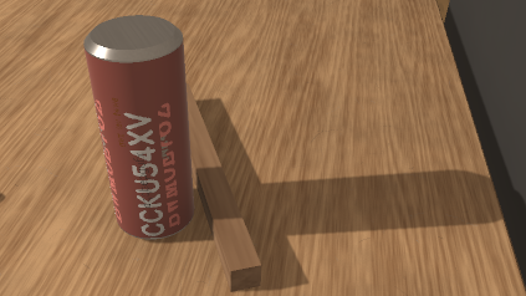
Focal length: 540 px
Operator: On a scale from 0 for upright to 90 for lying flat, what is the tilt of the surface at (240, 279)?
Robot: 0 deg
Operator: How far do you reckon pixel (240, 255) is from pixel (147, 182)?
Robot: 3 in
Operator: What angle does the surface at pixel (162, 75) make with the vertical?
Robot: 0 deg
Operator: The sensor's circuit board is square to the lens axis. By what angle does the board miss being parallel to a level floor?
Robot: 54 deg
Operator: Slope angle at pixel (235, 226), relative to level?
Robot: 0 deg
